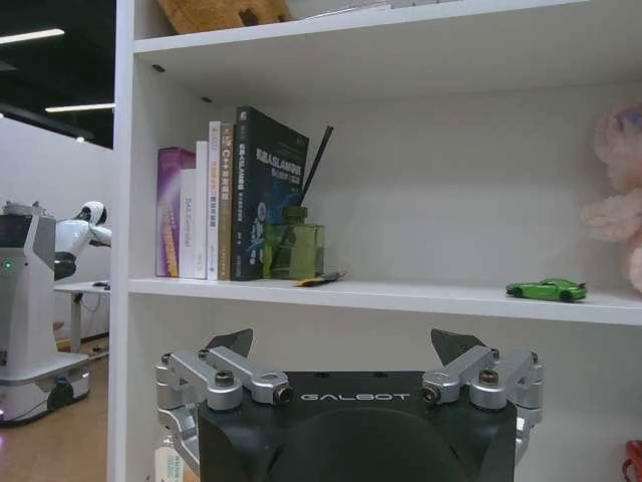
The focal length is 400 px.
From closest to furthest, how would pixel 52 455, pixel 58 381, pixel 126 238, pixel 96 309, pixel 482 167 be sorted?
pixel 126 238, pixel 482 167, pixel 52 455, pixel 58 381, pixel 96 309

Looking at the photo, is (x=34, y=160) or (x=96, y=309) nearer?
(x=34, y=160)

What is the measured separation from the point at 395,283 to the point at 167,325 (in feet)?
1.248

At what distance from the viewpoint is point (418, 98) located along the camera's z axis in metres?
0.686

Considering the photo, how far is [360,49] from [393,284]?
0.334 metres

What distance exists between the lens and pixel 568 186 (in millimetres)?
626

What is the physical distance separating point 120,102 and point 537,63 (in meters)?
0.622

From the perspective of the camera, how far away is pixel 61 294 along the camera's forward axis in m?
3.656

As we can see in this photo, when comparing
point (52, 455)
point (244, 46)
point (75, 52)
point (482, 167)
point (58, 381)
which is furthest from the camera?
point (75, 52)

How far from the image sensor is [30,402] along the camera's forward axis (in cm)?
235.2

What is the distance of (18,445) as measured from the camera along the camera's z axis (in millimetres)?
2134

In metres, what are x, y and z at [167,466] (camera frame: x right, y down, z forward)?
(-0.204, 0.291, 0.519)

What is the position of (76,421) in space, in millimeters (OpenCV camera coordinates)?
(-1495, 1068, 2401)

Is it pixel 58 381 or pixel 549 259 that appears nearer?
pixel 549 259

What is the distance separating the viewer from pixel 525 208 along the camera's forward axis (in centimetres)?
64.3

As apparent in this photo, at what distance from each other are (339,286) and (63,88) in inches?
267.16

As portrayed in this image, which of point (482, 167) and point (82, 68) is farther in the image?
point (82, 68)

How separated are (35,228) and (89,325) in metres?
1.896

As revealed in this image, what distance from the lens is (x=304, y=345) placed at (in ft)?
2.448

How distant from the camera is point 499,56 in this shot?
1.749ft

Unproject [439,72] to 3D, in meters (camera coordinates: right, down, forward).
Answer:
(0.178, -0.261, 0.590)

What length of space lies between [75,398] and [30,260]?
0.999 m

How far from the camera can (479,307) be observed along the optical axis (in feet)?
1.454
